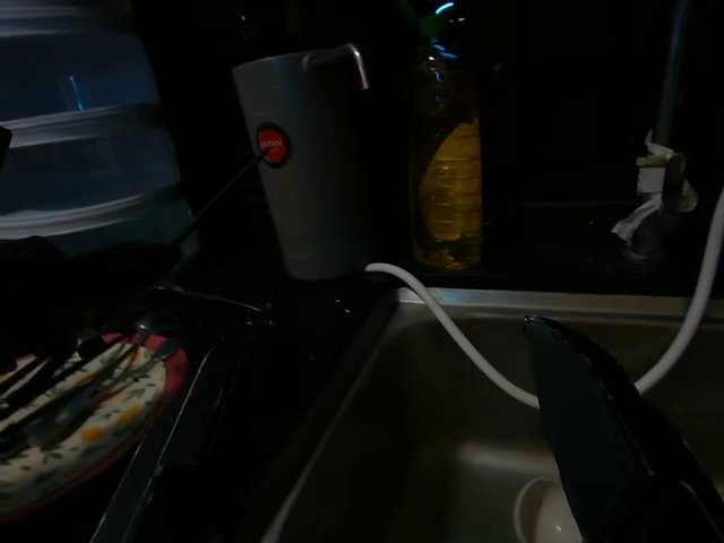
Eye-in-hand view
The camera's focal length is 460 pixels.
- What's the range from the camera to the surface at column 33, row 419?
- Approximately 32.8 centimetres.
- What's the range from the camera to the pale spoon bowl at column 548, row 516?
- Approximately 42.6 centimetres.
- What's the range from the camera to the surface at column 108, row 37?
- Approximately 51.1 centimetres.
